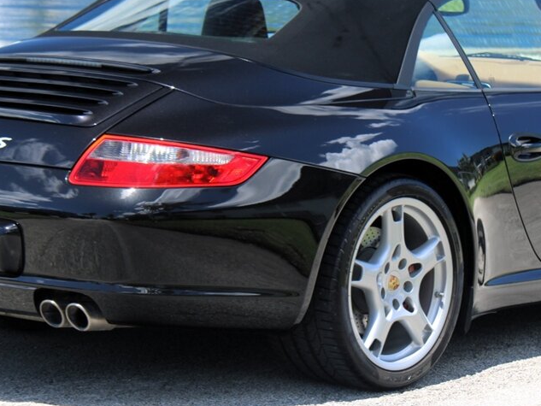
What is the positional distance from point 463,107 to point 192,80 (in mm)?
1039

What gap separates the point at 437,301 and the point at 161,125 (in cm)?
121

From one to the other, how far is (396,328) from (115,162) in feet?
3.98

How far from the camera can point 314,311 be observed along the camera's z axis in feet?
16.7

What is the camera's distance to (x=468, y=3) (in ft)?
19.9

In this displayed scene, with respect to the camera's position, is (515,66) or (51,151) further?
(515,66)

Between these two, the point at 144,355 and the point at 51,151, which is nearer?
the point at 51,151

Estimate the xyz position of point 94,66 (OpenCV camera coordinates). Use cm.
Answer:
(-56, -43, 520)

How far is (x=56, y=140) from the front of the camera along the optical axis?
488 cm

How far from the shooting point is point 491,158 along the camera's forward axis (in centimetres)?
556

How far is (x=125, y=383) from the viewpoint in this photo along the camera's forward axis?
538 cm

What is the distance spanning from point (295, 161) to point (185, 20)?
38.4 inches

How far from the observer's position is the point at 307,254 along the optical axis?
497 centimetres

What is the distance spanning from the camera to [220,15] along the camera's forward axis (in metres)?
5.66

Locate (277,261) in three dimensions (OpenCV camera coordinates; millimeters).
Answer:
(21, 174, 4926)

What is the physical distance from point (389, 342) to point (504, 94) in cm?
103

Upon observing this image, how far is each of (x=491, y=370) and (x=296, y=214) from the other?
119 centimetres

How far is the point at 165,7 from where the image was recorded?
19.1ft

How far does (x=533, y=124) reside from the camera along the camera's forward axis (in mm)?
5778

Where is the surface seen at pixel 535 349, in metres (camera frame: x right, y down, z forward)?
(0.99, 0.55, 6.08)

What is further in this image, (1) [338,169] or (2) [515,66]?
(2) [515,66]
